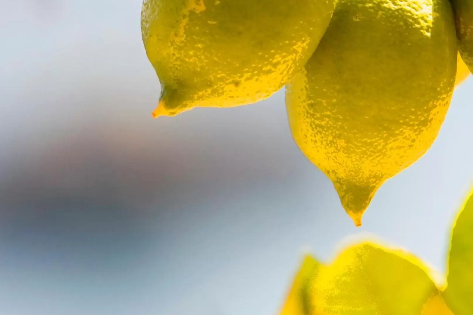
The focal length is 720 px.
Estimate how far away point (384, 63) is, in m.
0.21
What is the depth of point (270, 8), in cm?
20.3
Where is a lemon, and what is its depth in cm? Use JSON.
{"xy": [377, 75], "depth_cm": 21.1}
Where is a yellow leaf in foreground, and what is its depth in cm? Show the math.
Pixel: (372, 284)
Opposite edges: (311, 287), (433, 282)
Span in pixels = √((433 − 311)² + (287 − 282)²) = 122 px
True span ≈ 4.8 cm
Depth = focal length × true span ÷ span in pixels = 720 × 4.8 ÷ 122 = 28.3 cm
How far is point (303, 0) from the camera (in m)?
0.21
